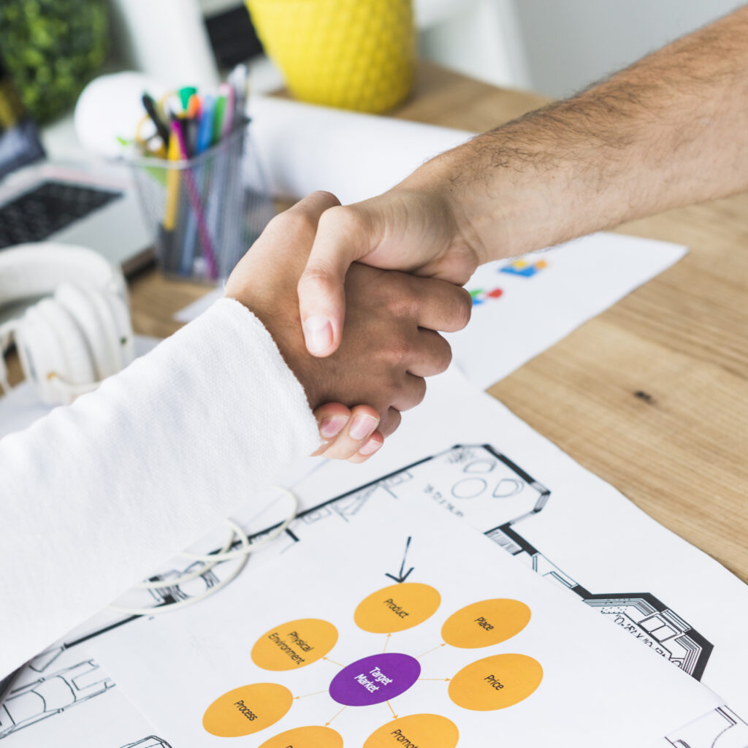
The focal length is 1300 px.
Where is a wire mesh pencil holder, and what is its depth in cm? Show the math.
Pixel: (204, 207)
Edges: (169, 275), (247, 120)
Size in pixels = sqrt((247 - 169)**2 + (275 - 120)**2) = 174 px
Physical size ~ 11.5 cm
Distance = focal length * physical size / size in pixels = 1300 * 11.5 / 174 = 85.9 cm
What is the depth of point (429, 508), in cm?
64.4
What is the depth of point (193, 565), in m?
0.65
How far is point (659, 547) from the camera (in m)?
0.60
